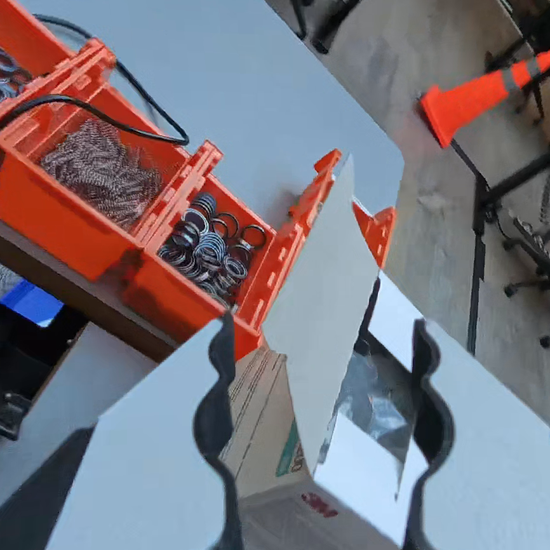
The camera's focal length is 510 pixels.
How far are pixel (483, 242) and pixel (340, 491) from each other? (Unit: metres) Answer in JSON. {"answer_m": 2.978}
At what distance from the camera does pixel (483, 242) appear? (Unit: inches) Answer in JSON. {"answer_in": 115.0}
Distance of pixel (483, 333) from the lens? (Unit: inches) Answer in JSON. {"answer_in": 95.8}
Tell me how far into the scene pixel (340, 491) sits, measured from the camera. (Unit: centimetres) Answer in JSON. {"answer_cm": 20.2}
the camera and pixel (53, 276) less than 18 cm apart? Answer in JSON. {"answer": false}
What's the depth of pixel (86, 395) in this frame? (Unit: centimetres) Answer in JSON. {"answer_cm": 37.0}
